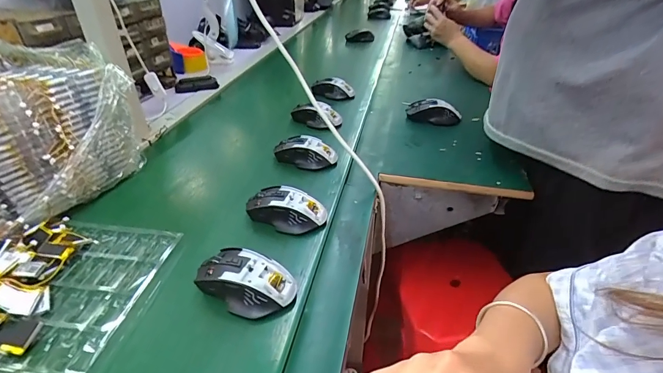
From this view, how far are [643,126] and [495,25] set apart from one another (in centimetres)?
86.1

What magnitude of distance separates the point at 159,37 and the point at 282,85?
32.6cm

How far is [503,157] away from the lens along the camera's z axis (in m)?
0.67

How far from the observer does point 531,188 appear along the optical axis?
2.022 ft

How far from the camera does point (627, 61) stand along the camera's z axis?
0.44 metres

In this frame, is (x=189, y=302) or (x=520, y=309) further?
(x=189, y=302)

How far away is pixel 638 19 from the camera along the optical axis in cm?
42.8

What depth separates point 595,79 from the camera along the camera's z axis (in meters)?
0.47

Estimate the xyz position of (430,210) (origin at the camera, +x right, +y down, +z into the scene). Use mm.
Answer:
(179, 42, 655)

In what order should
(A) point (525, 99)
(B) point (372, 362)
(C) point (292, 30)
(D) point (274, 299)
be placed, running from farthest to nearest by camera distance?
(C) point (292, 30)
(B) point (372, 362)
(A) point (525, 99)
(D) point (274, 299)

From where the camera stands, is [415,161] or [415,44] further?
[415,44]

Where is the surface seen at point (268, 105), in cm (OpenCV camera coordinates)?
(-17.3, -22.1, 99.3)

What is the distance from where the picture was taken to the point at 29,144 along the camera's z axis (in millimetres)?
468

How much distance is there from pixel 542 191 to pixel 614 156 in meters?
0.13

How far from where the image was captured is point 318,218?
516 mm

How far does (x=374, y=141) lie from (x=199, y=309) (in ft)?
1.50

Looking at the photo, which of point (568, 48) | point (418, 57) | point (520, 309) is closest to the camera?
point (520, 309)

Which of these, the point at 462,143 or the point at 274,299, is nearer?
the point at 274,299

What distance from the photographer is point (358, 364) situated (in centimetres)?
95.9

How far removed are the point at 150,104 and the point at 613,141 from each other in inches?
35.07

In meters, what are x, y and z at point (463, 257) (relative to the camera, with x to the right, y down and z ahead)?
(0.332, 0.179, 0.915)

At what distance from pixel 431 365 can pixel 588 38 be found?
47.8 centimetres

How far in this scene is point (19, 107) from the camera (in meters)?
0.45
